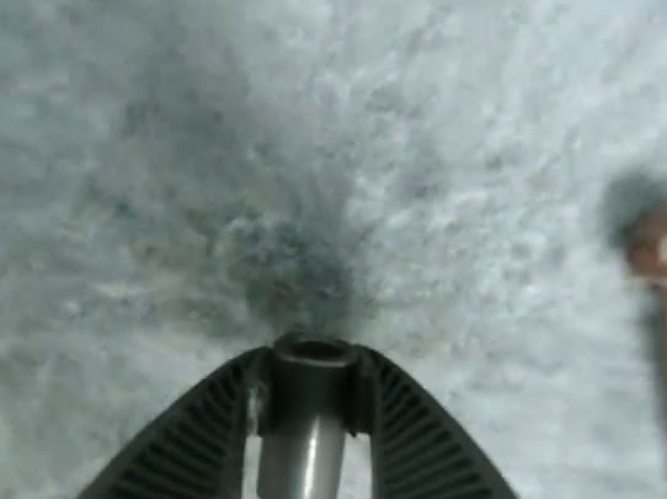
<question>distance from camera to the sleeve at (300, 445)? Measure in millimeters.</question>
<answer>Depth: 113 millimeters.</answer>
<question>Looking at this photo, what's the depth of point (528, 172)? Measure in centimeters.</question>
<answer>I'd estimate 12.2 centimeters.</answer>
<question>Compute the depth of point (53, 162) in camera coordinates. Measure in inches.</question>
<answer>Estimated at 5.2 inches.</answer>
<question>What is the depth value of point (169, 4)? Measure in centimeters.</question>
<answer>I'd say 12.2 centimeters.</answer>
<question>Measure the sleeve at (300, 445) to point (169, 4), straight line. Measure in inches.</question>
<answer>3.9 inches</answer>
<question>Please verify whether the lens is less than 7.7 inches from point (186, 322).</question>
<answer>Yes.</answer>
